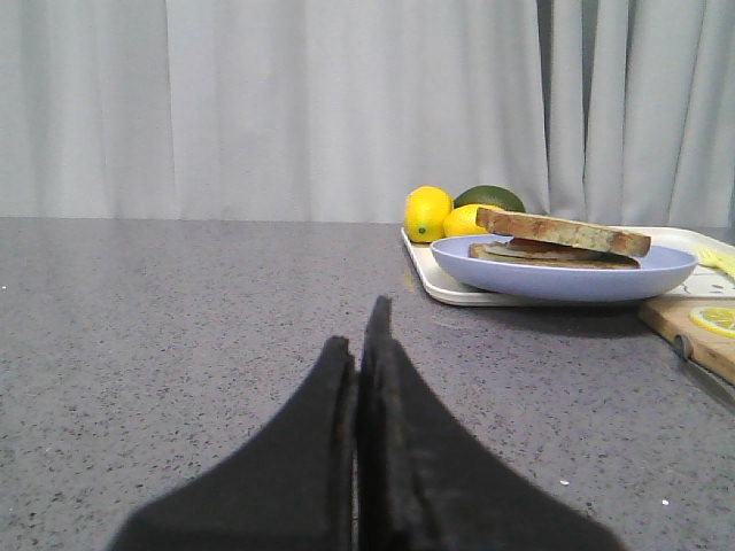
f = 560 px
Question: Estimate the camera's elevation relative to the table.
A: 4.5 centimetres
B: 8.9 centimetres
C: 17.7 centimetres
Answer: C

